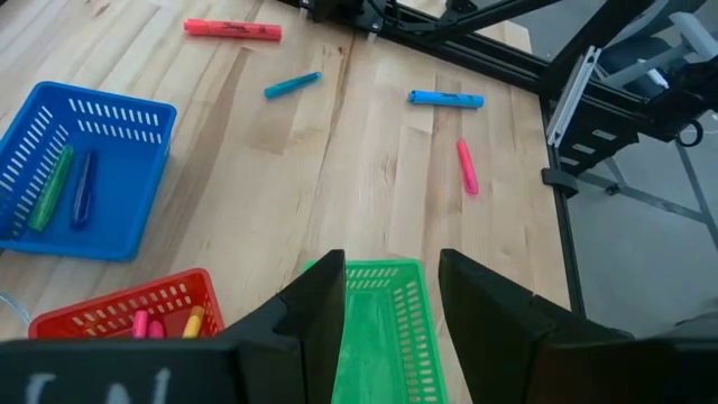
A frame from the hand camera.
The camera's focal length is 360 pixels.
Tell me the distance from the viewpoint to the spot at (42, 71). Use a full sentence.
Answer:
The spot at (42, 71) sits 0.380 meters from the camera.
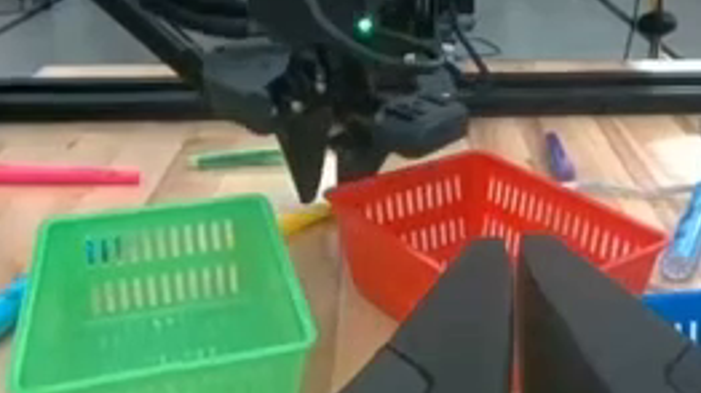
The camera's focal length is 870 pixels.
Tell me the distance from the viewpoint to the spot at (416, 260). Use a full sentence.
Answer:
The spot at (416, 260) sits 0.415 meters from the camera.
